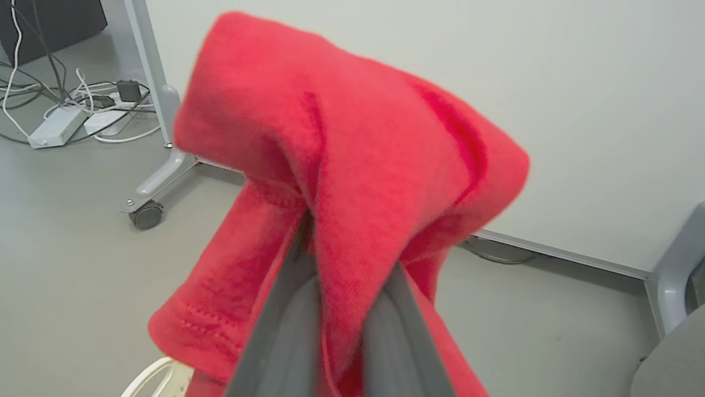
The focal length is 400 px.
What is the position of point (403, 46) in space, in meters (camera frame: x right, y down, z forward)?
(0.073, -0.222, 0.569)

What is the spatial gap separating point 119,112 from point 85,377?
2.730 feet

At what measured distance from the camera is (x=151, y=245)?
0.78 m

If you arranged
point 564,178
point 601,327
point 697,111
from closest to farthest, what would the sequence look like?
point 697,111, point 564,178, point 601,327

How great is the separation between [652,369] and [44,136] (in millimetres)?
1364

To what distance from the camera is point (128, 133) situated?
1.09m

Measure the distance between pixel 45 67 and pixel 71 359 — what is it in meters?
1.35

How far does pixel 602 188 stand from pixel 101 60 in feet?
5.57

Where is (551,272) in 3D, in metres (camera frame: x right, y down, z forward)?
(0.376, 0.138, 0.755)

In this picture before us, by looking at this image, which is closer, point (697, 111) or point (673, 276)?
point (697, 111)

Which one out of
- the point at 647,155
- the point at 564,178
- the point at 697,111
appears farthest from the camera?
the point at 564,178

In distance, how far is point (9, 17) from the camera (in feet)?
4.21

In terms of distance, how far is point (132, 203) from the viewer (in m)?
0.77

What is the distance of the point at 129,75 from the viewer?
4.500ft

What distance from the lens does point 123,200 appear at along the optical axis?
0.88 m

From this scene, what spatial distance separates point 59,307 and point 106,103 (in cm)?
72.9

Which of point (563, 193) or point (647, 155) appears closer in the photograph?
point (647, 155)

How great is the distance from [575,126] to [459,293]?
13.23 inches

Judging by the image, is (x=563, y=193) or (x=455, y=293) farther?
(x=455, y=293)

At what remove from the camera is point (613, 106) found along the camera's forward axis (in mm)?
517

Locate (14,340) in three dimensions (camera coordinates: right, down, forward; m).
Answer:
(-0.544, 0.229, 0.611)

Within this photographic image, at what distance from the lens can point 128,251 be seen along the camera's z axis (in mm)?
761

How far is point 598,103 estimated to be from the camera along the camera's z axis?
1.708 feet
